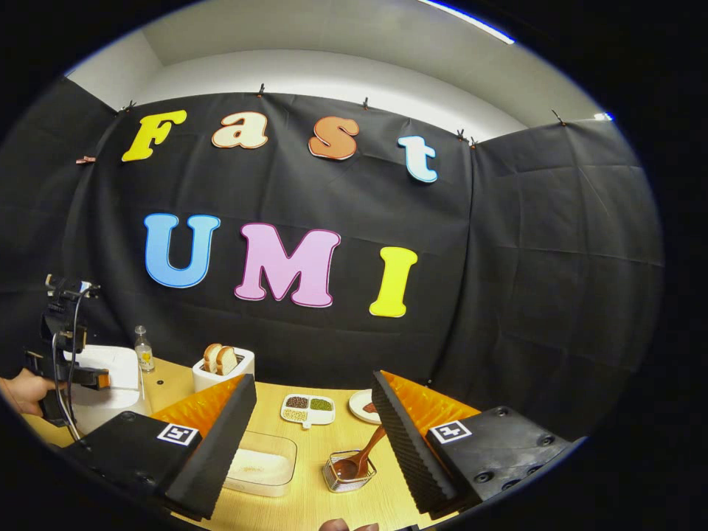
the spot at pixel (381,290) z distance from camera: 904 millimeters.
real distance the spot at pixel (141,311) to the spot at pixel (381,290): 980 millimeters.
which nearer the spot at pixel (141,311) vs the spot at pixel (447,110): The spot at pixel (141,311).
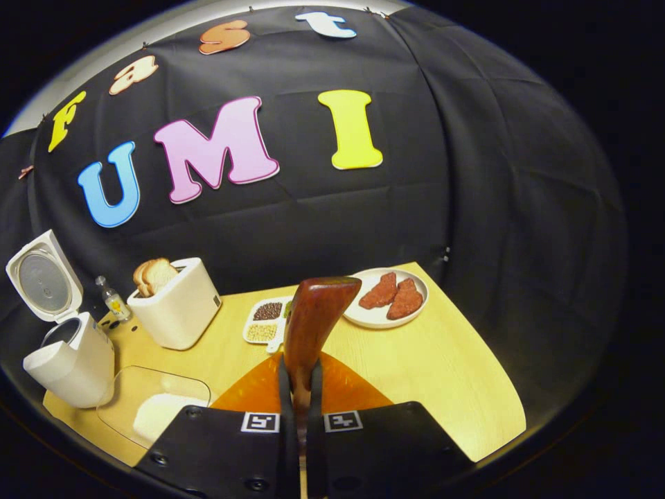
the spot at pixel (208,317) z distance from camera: 463 millimeters.
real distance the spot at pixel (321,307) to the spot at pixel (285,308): 411 millimeters.
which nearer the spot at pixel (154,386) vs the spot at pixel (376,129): The spot at pixel (154,386).
